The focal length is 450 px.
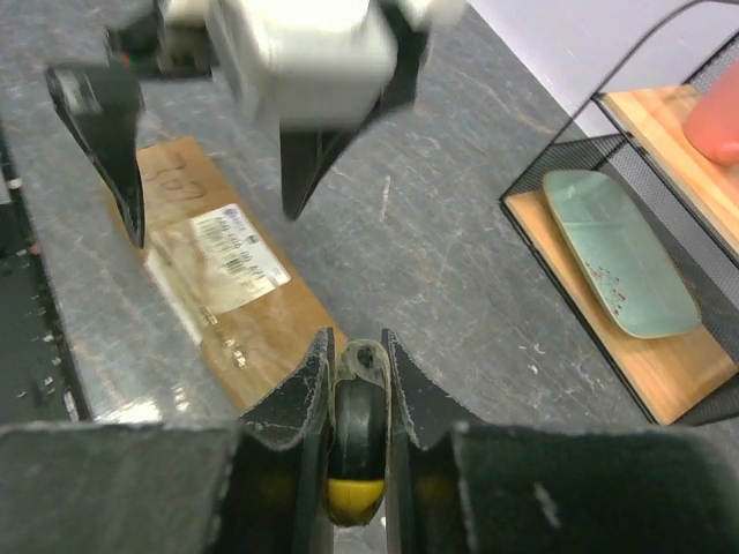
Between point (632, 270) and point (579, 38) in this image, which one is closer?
point (632, 270)

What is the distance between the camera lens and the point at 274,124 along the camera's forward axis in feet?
0.42

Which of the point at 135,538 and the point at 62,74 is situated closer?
the point at 135,538

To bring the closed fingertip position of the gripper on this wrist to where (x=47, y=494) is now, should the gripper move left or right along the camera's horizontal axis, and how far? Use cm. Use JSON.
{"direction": "left", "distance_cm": 2.1}

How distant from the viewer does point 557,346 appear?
0.46m

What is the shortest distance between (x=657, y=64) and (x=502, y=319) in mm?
442

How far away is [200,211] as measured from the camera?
32.2 cm

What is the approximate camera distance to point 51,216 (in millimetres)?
363

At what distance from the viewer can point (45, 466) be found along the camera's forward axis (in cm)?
3.3

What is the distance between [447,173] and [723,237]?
27.7 centimetres

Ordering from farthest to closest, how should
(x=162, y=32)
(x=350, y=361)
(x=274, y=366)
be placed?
(x=274, y=366) > (x=162, y=32) > (x=350, y=361)

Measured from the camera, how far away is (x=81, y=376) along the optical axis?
0.31m

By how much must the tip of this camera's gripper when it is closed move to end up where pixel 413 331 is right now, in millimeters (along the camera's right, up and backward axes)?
(44, -28, -265)

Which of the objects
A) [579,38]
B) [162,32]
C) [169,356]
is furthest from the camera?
[579,38]

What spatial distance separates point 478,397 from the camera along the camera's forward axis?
40.0cm

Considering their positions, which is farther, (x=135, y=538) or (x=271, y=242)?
(x=271, y=242)

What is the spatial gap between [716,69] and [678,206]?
19.5 cm

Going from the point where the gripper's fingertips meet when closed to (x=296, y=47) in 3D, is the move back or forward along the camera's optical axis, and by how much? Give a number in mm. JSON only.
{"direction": "back", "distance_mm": 39}

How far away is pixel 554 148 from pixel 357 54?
413 mm

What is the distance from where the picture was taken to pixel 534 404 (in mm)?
414

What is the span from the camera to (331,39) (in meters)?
0.12

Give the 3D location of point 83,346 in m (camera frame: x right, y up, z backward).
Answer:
(-0.204, -0.049, -0.322)

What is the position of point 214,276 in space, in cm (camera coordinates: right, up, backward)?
(-10.2, 0.1, -30.1)

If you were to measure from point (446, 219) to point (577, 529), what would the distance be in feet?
1.58

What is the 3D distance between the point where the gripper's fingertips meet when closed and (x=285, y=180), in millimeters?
155

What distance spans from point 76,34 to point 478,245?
0.48 metres

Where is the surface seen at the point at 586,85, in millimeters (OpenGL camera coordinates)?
(335, 294, -685)
